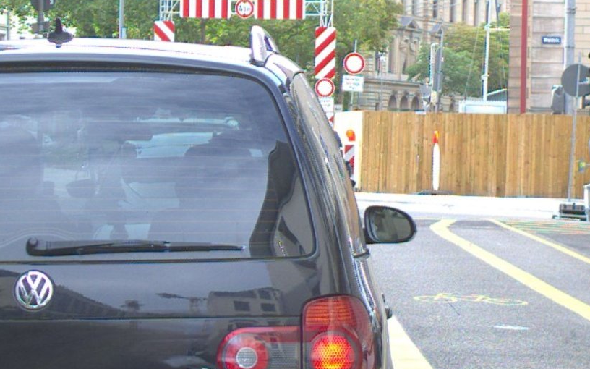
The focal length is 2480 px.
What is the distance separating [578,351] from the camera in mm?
17041

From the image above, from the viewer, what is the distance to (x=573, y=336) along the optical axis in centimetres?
1827

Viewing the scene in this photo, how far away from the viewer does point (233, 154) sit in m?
5.89

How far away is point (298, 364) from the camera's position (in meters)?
5.90

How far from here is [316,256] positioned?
19.3ft

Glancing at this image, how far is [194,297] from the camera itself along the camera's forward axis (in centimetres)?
583

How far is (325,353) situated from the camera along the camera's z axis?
5.87 metres
